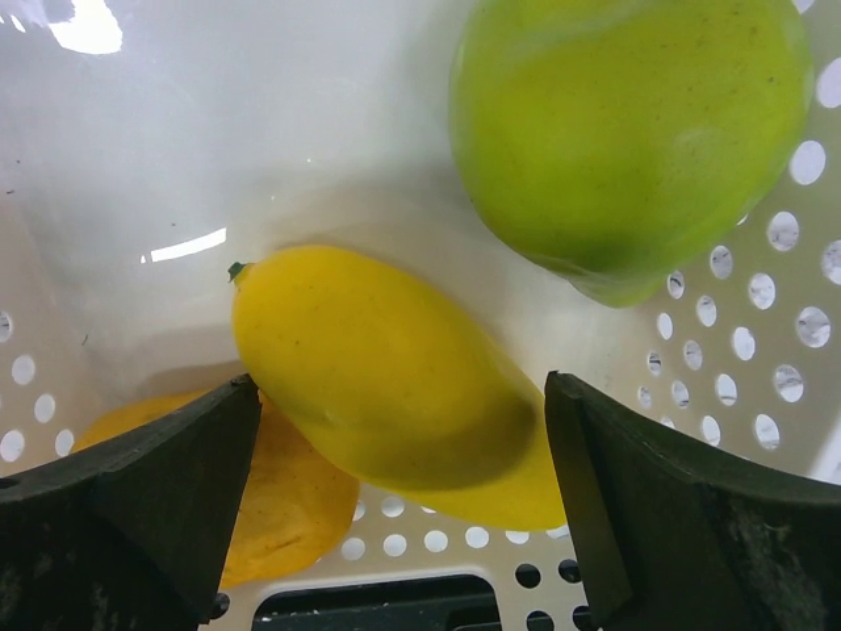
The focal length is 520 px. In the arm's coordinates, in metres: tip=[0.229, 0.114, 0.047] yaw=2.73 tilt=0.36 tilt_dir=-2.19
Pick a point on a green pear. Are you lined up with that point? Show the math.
Green pear: at (620, 128)
Going straight down, the gripper lands at: (404, 386)
Error right in the image ≈ 0.037 m
Error up in the image ≈ 0.076 m
Image right, in the arm's axes = (cos(yaw), sin(yaw)) = (cos(2.73), sin(2.73)) = (-0.916, 0.400)
Image up, in the arm's axes = (-sin(yaw), cos(yaw)) = (-0.400, -0.916)
Move = error right × image right + error up × image up = 0.037 × (-0.916, 0.400) + 0.076 × (-0.400, -0.916) = (-0.064, -0.055) m
Goal = tip + move = (0.229, 0.114) + (-0.064, -0.055) = (0.165, 0.059) m
Distance to move = √((-0.064)² + (-0.055)²) = 0.084 m
Lined up (within 0.02 m)? 0.084 ≥ 0.02, so no
